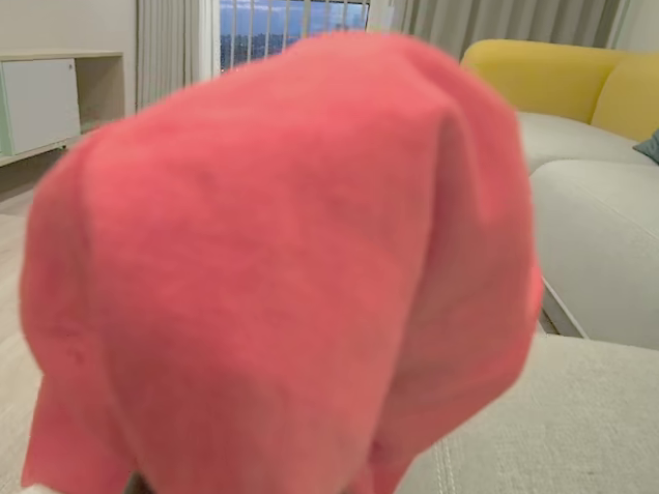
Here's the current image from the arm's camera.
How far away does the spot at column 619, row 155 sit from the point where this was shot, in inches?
67.4 inches
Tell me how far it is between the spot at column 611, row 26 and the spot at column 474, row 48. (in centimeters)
128.7 centimeters
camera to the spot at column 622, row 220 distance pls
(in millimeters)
1113 millimeters
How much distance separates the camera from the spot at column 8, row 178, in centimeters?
197.6 centimeters
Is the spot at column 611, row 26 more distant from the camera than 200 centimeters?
yes
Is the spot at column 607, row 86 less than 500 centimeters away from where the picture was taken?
yes
